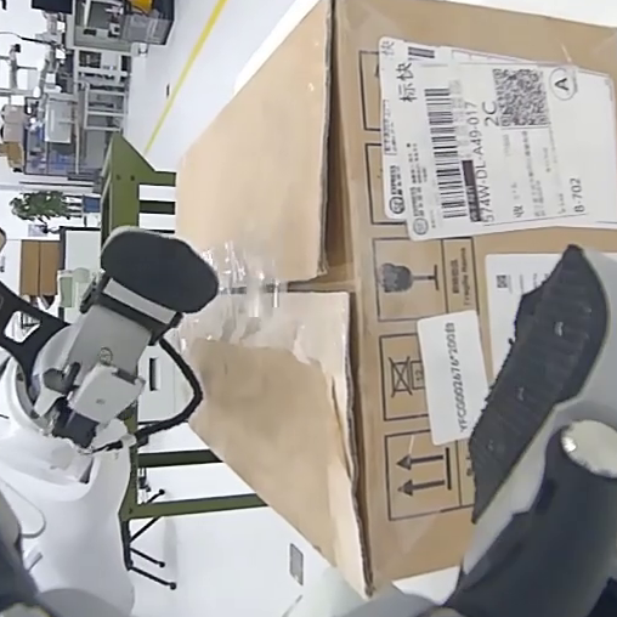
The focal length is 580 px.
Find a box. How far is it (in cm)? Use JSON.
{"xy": [510, 146], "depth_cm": 24.9}
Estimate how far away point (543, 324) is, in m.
0.08
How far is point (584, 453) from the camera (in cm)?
6.7
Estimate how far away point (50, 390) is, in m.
0.34
